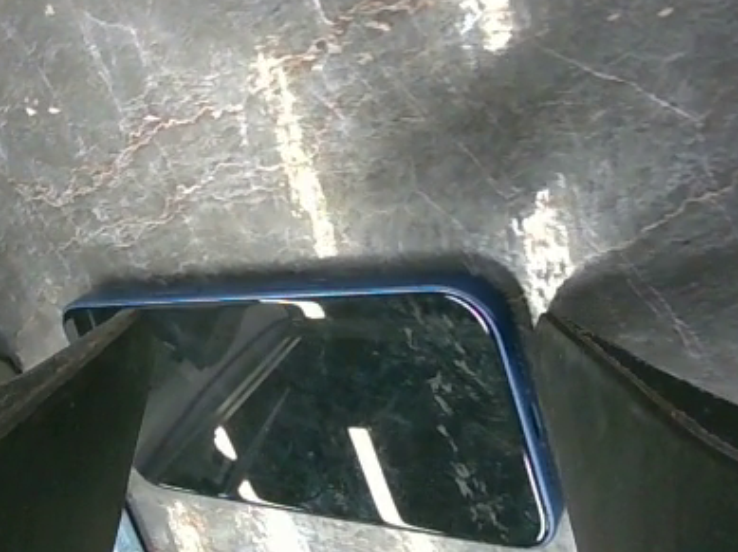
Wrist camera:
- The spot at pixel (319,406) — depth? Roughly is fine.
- 19 cm
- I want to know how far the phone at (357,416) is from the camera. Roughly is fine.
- 18 cm
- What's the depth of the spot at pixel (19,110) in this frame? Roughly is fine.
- 21 cm
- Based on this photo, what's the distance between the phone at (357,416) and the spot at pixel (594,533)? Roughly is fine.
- 8 cm
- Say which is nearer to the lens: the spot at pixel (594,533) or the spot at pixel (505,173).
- the spot at pixel (594,533)
